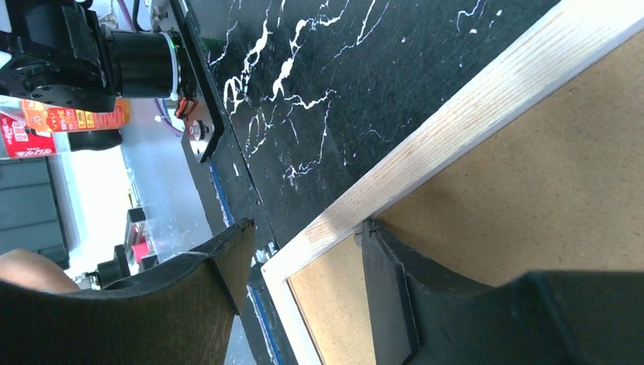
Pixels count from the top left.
The distance between the lens and the spot at x=327, y=328 is 197 mm.
The spot at x=509, y=137 appears at a camera distance of 102 mm.
Of the pair the spot at x=332, y=188 and the spot at x=567, y=198, the one farther out is the spot at x=332, y=188.
